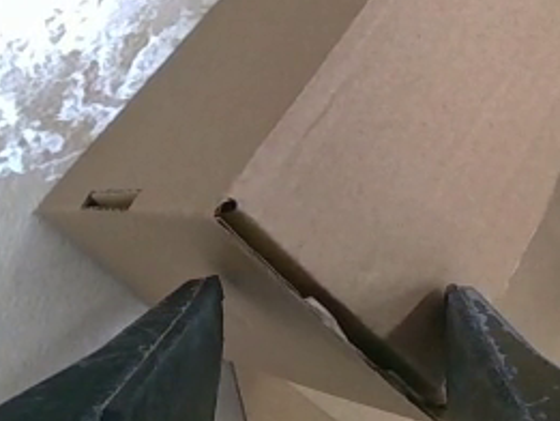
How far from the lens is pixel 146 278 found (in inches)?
7.82

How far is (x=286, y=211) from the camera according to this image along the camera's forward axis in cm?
13.2

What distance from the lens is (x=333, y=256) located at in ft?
0.448

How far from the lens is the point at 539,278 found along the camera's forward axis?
28.1 centimetres

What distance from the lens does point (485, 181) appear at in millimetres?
152

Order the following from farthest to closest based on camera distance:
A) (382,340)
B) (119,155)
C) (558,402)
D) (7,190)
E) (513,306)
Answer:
(513,306) > (7,190) > (119,155) > (382,340) > (558,402)

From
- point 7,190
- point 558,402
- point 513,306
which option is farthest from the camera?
point 513,306

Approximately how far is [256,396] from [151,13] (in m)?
0.108

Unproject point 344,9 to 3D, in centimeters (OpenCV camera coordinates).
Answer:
(1.1, -3.6, 14.6)

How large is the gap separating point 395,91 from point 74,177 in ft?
0.319

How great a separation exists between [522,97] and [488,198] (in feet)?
0.071

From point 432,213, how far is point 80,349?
0.112 meters

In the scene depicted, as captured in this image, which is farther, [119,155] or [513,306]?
[513,306]

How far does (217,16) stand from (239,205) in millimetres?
106

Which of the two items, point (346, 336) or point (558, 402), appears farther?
point (346, 336)

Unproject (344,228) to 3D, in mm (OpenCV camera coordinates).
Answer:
(11, 3, 137)

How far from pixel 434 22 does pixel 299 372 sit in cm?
7.9

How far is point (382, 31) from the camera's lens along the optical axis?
0.141 m

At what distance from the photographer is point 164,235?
0.512ft

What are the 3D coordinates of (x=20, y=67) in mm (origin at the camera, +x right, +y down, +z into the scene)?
(-64, -36, 215)

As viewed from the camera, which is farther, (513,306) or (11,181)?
(513,306)

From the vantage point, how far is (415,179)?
144mm

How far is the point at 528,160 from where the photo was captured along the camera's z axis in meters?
0.157
